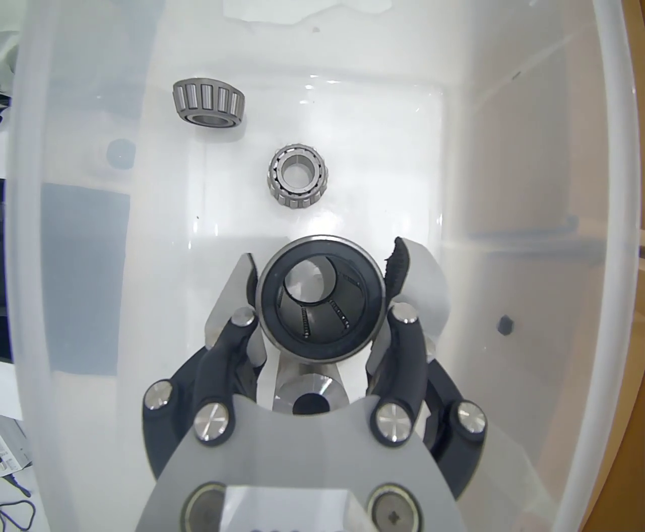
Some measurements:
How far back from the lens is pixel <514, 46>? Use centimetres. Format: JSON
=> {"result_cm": 10.5}
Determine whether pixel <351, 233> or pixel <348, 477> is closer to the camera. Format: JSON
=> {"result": "pixel <348, 477>"}
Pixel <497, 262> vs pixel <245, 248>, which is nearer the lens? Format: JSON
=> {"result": "pixel <497, 262>"}
